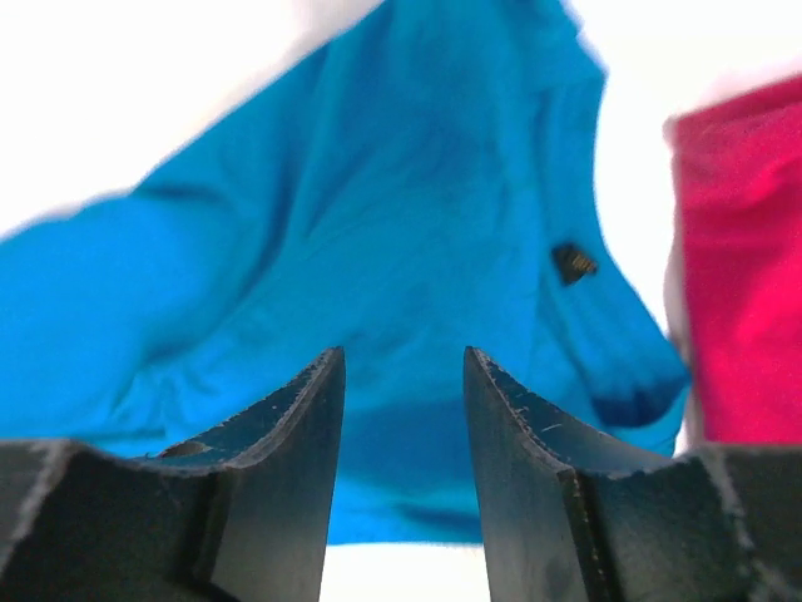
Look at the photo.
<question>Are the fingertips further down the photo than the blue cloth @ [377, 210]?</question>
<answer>Yes.</answer>
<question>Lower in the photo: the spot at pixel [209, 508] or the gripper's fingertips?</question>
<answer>The spot at pixel [209, 508] is lower in the photo.</answer>
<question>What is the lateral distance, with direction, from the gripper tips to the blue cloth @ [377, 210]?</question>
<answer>Something like 1.0 cm to the left.</answer>
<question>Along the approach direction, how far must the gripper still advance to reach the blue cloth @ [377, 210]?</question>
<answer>8.4 cm more.</answer>
